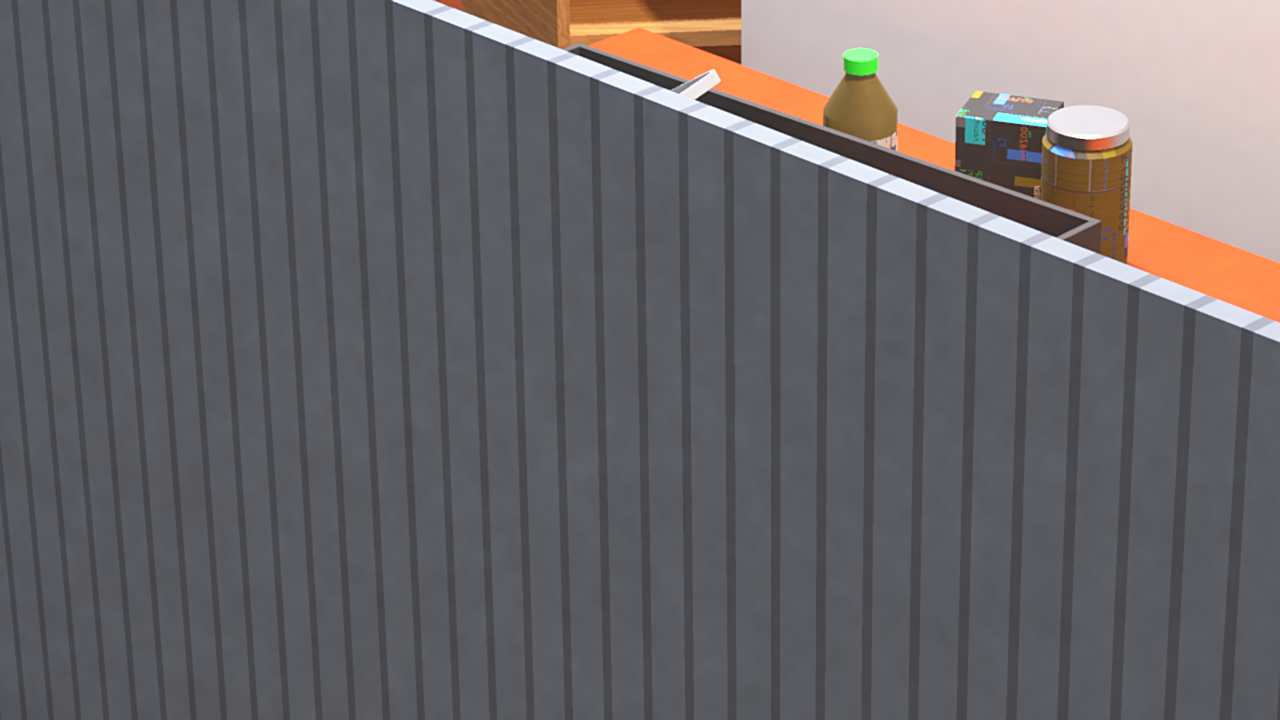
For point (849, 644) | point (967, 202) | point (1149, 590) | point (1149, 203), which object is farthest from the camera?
point (1149, 203)

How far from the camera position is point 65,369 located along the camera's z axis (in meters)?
3.282

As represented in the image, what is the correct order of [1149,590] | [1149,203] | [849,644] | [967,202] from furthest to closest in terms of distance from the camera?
1. [1149,203]
2. [967,202]
3. [849,644]
4. [1149,590]

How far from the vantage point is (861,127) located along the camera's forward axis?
3449 millimetres

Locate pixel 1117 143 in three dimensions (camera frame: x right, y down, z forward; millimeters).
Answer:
(405, -184, 3375)

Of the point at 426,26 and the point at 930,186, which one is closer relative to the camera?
the point at 426,26

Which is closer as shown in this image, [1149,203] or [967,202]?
[967,202]

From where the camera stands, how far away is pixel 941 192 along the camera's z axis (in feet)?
11.010

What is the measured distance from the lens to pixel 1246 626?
2.370 metres

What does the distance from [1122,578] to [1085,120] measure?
40.20 inches

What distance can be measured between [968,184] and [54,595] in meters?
0.857

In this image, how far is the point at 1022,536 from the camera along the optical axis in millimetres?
2489

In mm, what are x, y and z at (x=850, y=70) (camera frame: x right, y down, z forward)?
(183, -251, 3448)

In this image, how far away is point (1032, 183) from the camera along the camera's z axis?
3.459m

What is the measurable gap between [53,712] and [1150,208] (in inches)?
44.56

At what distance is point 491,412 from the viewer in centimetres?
286.3

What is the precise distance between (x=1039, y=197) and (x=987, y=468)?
999mm

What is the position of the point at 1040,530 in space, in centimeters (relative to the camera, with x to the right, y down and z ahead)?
(24.9, 10.6, 247.6)

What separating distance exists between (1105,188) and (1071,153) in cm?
4.3

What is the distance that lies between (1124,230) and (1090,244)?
0.584ft

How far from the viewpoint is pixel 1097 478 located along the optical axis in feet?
7.951

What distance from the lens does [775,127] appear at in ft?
11.389
